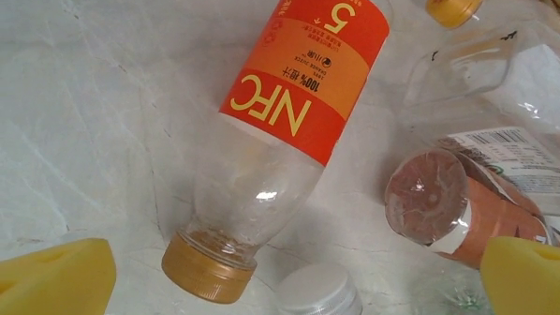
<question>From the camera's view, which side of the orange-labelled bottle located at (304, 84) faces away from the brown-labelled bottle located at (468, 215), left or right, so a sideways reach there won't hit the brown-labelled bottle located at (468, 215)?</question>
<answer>left</answer>
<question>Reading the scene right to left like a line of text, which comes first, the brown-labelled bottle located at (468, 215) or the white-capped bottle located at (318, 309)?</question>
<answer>the brown-labelled bottle</answer>
